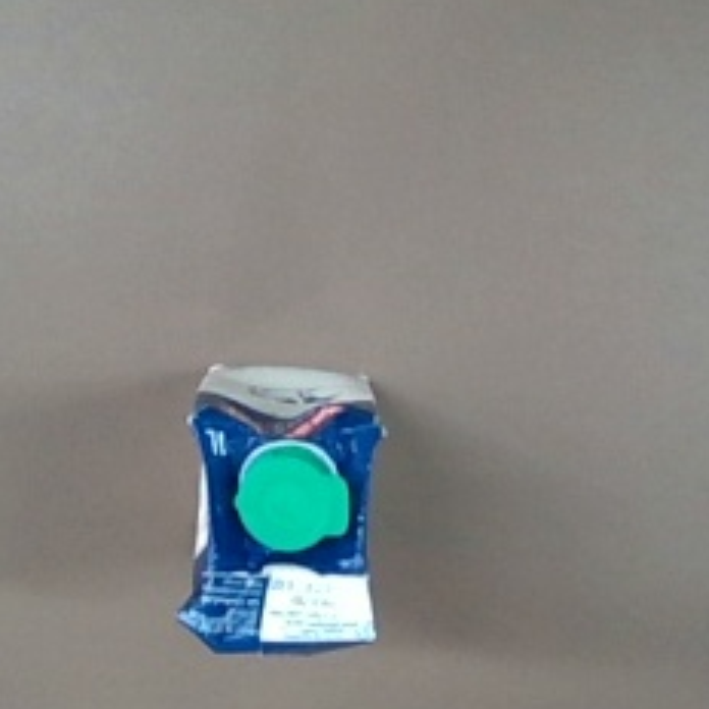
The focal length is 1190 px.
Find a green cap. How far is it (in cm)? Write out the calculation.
Position in the image: (291, 499)
Edges: (265, 444), (314, 542)
Span in pixels = √((314 - 265)² + (542 - 444)²) = 110 px
Actual span ≈ 3.3 cm
Depth = focal length × actual span / span in pixels = 1190 × 3.3 / 110 = 35.7 cm
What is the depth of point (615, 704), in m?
0.572
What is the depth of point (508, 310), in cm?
55.8
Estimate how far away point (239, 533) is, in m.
0.367
